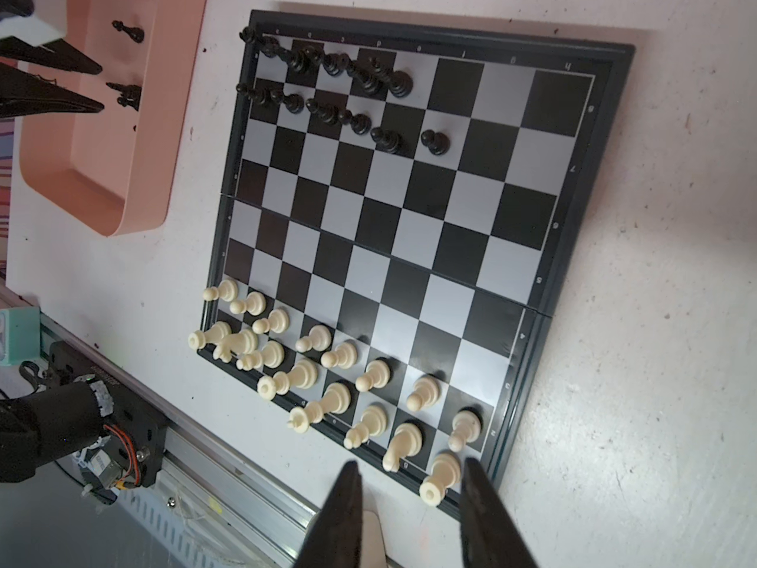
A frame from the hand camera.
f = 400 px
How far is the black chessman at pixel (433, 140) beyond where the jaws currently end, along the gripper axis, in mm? Around 148 mm to go.
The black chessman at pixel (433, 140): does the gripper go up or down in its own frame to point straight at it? It's up.
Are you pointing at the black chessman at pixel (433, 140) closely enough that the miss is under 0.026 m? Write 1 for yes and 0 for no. 0
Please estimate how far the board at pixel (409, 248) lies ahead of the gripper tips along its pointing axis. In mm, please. Something like 150 mm.
